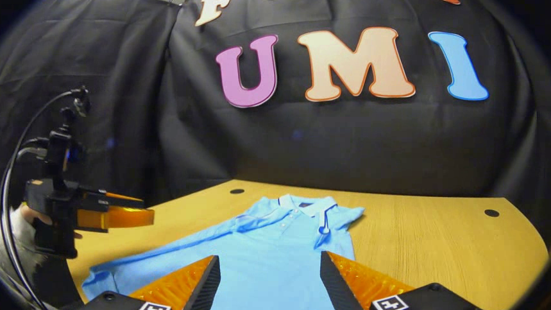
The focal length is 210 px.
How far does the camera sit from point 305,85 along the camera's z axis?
669 millimetres

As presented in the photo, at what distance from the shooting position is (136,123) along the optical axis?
2.604ft

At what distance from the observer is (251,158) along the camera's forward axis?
2.673 ft

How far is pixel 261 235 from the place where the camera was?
1.306 feet

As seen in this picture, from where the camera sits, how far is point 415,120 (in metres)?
0.528

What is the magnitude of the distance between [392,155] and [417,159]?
0.090 m

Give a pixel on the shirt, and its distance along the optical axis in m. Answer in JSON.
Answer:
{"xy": [268, 266], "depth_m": 0.296}

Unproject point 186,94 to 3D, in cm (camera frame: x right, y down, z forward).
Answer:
(-42.2, -33.9, 87.7)

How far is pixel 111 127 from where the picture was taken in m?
0.658

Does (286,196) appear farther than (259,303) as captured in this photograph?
Yes

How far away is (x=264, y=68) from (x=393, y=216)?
27.38 inches

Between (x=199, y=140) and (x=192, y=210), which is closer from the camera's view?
(x=192, y=210)

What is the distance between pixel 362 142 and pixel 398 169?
157 mm

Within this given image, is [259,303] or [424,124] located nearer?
[259,303]

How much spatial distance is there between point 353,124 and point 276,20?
1.851 ft

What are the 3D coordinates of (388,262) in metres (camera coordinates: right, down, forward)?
(0.196, 0.201, 0.264)

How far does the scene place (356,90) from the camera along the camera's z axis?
0.601 metres

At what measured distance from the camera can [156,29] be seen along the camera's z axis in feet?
2.559
